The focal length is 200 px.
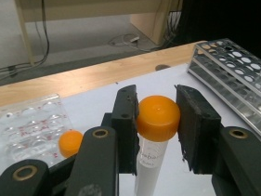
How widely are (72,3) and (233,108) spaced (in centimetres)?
130.5

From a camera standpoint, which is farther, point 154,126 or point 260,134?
point 260,134

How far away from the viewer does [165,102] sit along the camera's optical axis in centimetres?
10.3

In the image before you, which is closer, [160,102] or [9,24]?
[160,102]

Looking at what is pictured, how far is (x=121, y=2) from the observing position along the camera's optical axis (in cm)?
150.7

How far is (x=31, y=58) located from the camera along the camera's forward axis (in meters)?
1.509

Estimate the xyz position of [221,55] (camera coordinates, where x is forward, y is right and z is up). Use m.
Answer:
(0.406, 0.186, 0.087)

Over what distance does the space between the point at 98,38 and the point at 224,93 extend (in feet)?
5.683

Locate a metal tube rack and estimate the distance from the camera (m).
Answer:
(240, 76), 0.354 m

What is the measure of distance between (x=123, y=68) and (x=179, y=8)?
1501 mm

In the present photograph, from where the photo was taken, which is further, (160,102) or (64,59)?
(64,59)

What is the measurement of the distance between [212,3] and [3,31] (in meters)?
1.790

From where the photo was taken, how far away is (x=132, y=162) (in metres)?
0.082

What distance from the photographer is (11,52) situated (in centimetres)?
163.4

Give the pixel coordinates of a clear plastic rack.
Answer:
(28, 123)

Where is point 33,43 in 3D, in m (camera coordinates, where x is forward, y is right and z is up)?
(1.735, -0.830, 0.467)

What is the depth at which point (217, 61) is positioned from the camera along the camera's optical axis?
15.36 inches

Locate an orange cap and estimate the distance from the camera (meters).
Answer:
(159,116), 0.094 meters

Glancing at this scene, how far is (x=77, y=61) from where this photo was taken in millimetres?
1633

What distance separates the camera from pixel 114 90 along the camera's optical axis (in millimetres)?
397
